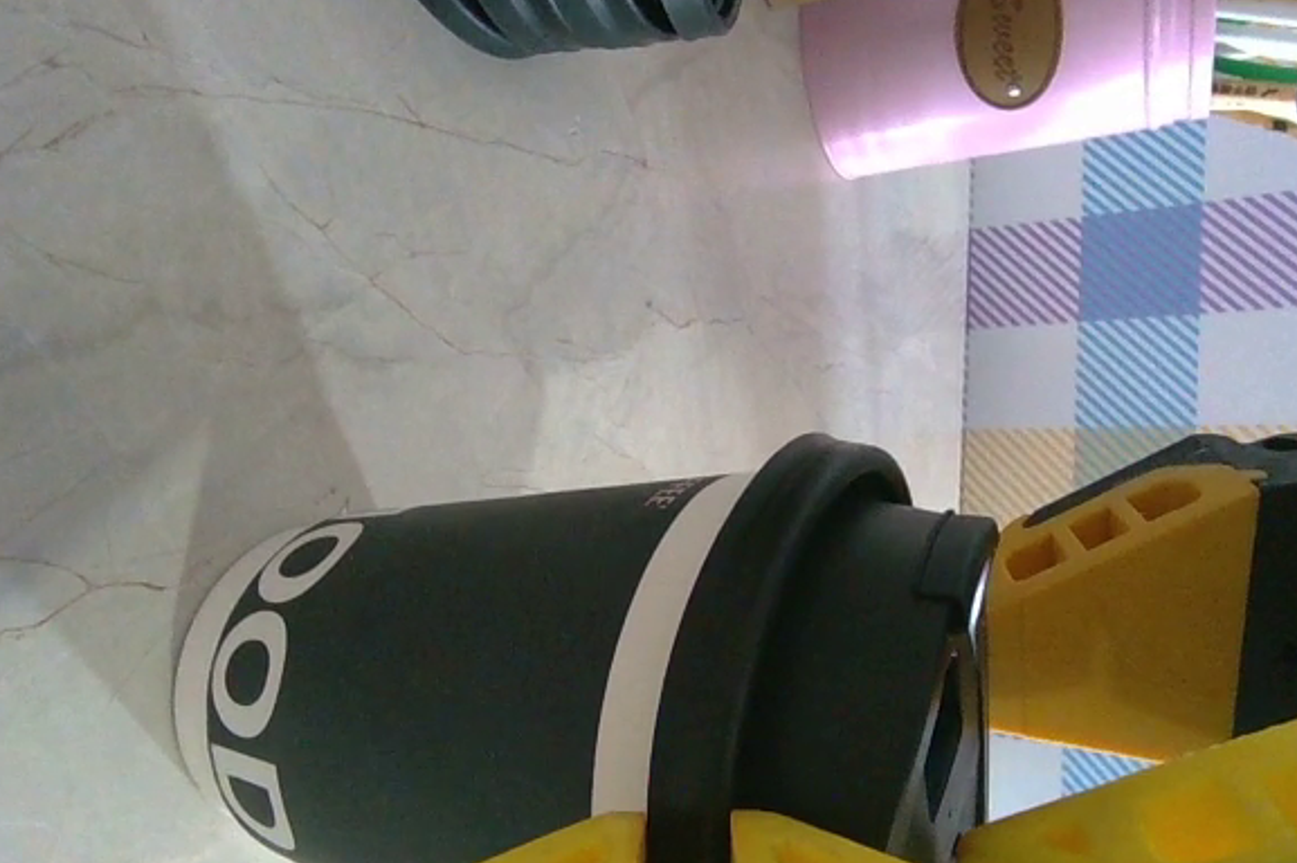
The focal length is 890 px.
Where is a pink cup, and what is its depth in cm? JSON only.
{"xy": [891, 50], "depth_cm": 36.7}
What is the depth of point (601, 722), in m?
0.10
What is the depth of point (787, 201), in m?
0.38
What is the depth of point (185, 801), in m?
0.15
